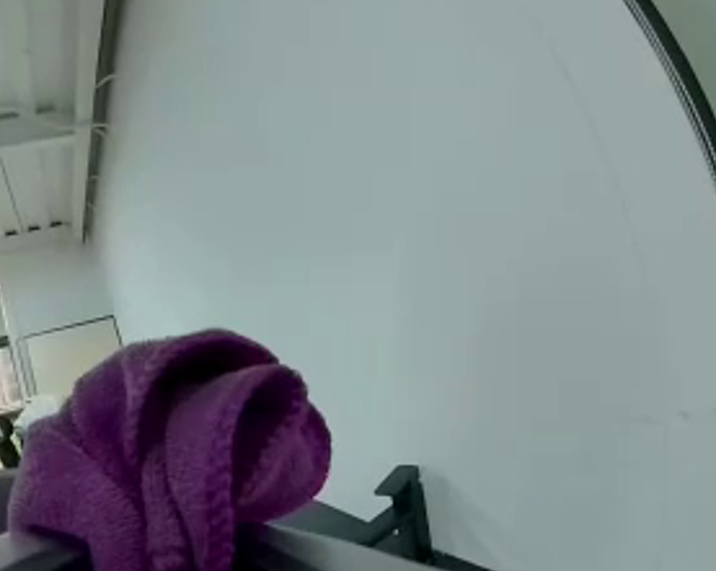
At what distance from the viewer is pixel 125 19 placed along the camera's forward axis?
136.9cm

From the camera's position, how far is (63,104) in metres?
1.80

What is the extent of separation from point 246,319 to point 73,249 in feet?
10.84

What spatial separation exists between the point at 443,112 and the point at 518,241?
0.662 ft

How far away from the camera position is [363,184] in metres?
0.71

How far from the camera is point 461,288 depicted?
24.05 inches

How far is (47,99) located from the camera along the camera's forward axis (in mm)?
1687

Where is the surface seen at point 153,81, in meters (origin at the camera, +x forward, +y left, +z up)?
(1.290, 0.711, 0.820)

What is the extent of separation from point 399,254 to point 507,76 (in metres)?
0.31

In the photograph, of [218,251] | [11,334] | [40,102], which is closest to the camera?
[218,251]

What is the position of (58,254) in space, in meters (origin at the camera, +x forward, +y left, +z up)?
(3.136, 2.932, 0.400)

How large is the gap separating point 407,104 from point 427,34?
0.10 m

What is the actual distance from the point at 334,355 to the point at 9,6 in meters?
1.96

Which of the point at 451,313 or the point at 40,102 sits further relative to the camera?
the point at 40,102

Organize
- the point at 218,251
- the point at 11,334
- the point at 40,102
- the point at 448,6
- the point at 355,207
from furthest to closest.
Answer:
the point at 11,334
the point at 40,102
the point at 218,251
the point at 355,207
the point at 448,6

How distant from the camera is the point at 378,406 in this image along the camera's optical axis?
0.78 meters

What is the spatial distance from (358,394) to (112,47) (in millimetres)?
2009

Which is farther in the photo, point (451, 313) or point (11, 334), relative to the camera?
point (11, 334)

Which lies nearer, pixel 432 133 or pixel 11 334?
pixel 432 133

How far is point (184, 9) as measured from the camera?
1003 mm

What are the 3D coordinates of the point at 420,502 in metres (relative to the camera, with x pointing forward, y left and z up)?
(0.667, -0.131, -0.372)

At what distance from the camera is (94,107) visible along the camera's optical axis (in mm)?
1822

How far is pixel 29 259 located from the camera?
2943 millimetres
